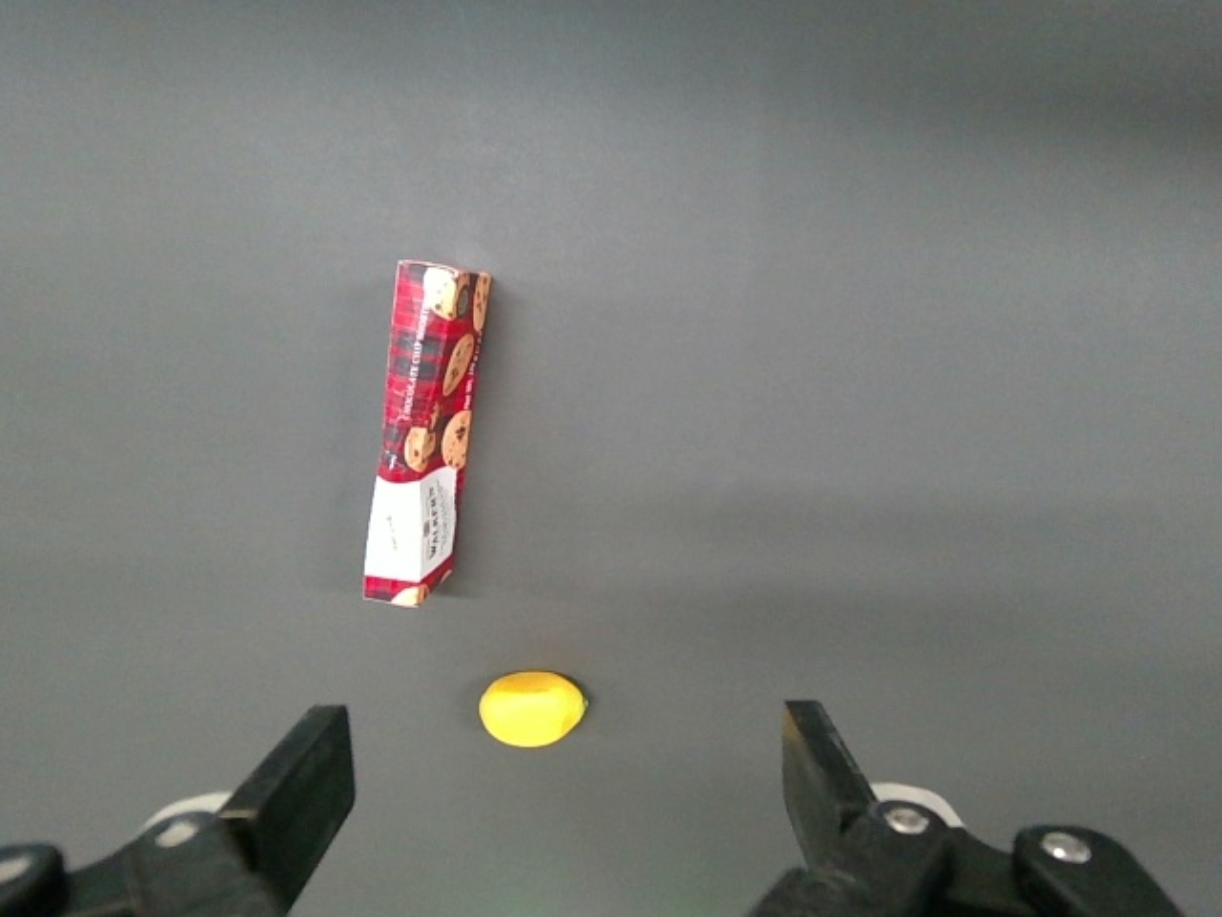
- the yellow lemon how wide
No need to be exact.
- 56mm
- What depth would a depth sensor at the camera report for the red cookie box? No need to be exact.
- 465mm
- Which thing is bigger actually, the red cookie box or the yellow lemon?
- The red cookie box
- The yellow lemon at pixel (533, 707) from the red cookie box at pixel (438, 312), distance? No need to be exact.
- 305mm
